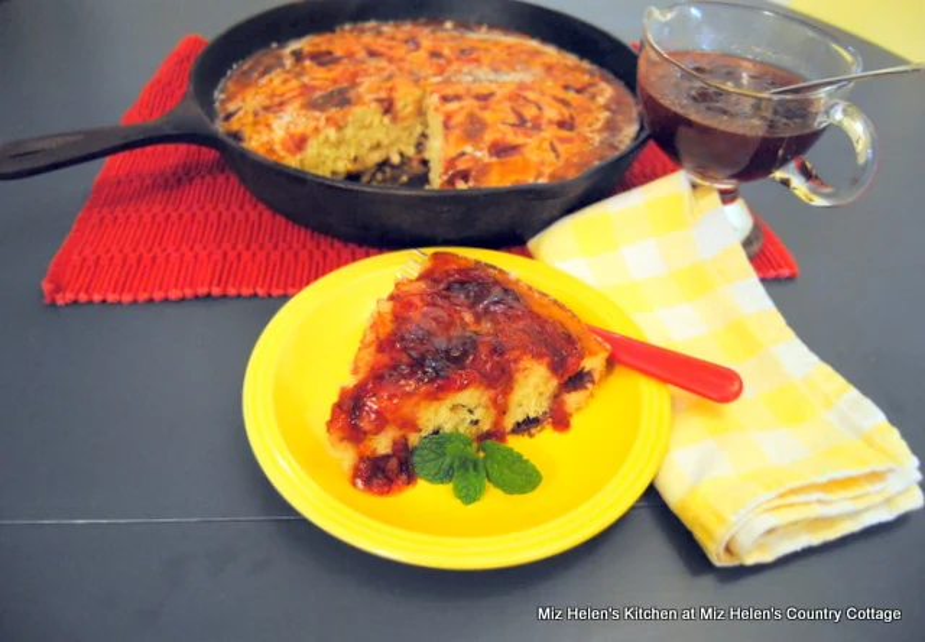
The segment joining the golden cake crust at 428,104 and the yellow ceramic plate at 425,508 has a length of three hundred eleven millimetres.
Weighing the red woven placemat at 221,226 against the yellow checkered napkin at 784,401 for camera distance, the nearer is the yellow checkered napkin.
Depth-wise, the golden cake crust at 428,104 exceeds the yellow ceramic plate at 425,508 by two hundred twenty-six millimetres.
The red plastic fork at 654,359 has a depth from the camera of four hundred eighty-seven millimetres.
distance from the yellow checkered napkin at 784,401 to the red plastic fork at 654,359 is roughly sixty-five millimetres
